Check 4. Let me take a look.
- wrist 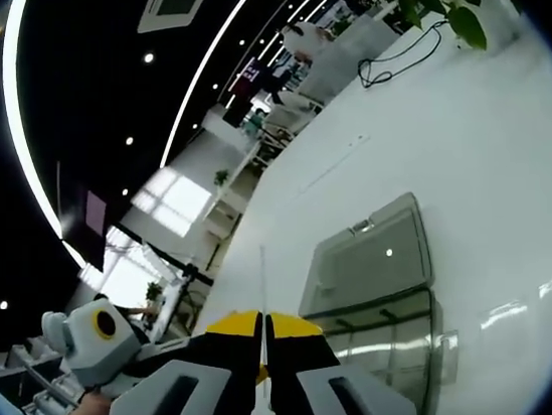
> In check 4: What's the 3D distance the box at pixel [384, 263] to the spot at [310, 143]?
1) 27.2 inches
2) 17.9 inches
1) 27.2 inches
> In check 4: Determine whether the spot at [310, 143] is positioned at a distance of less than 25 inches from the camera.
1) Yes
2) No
2) No
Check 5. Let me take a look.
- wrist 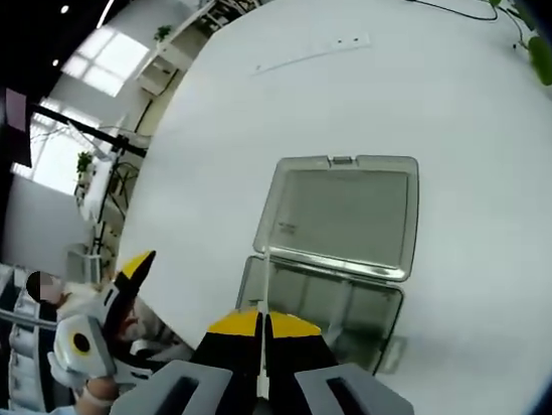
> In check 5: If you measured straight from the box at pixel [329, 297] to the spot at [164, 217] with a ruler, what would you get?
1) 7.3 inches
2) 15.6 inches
2) 15.6 inches
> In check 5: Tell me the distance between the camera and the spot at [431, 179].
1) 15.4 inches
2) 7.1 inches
2) 7.1 inches
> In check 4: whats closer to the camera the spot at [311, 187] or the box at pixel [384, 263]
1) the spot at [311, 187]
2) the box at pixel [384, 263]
2) the box at pixel [384, 263]
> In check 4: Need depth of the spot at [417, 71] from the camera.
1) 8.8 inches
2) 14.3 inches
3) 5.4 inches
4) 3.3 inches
2) 14.3 inches
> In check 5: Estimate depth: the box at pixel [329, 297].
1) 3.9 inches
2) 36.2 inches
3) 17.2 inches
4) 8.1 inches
4) 8.1 inches
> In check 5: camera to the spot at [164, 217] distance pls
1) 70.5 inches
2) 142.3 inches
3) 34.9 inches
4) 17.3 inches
4) 17.3 inches
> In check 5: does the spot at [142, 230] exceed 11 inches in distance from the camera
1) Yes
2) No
1) Yes
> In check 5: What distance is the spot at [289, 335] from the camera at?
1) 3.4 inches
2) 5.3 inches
1) 3.4 inches
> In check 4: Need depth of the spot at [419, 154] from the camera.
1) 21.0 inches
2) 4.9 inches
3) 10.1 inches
3) 10.1 inches
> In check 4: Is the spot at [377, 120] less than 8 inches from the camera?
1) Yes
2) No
2) No
